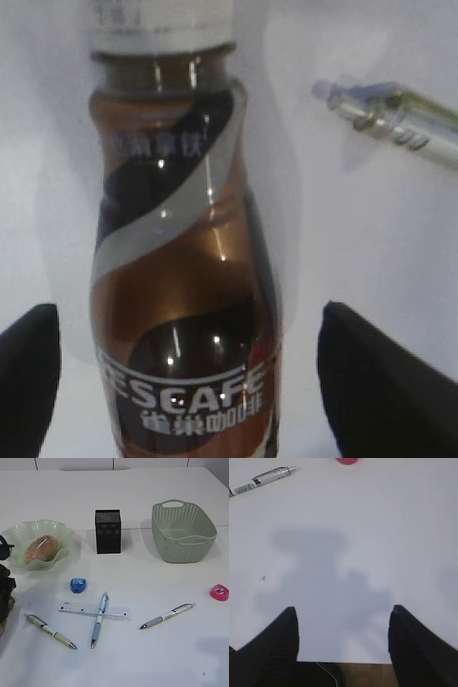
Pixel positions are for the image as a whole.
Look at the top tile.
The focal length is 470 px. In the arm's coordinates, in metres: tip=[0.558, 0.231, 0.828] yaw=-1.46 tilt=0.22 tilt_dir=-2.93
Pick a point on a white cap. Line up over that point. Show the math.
White cap: at (163, 22)
Going straight down, the gripper lands at: (190, 337)
Gap right in the image: about -0.006 m
Gap up in the image: about 0.073 m
Image right, in the arm's axes = (cos(yaw), sin(yaw)) = (cos(-1.46), sin(-1.46)) = (0.111, -0.994)
Image up, in the arm's axes = (-sin(yaw), cos(yaw)) = (0.994, 0.111)
Move = gap right * image right + gap up * image up = -0.006 * (0.111, -0.994) + 0.073 * (0.994, 0.111) = (0.072, 0.014) m
Goal = tip + move = (0.558, 0.231) + (0.072, 0.014) = (0.630, 0.245) m
Length of the move = sqrt(0.072^2 + 0.014^2) = 0.073 m
Already lined up (within 0.02 m)? 0.073 >= 0.02, so no
